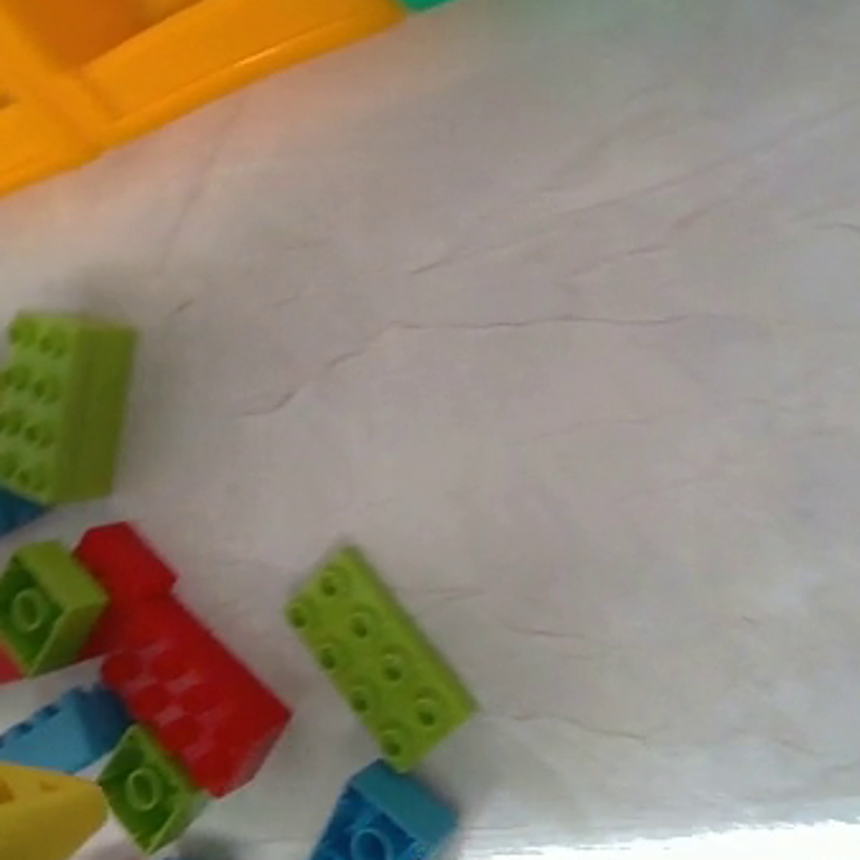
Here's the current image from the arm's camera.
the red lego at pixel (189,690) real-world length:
2.4 inches
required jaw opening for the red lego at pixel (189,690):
1.4 inches
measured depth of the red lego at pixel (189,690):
12.9 inches
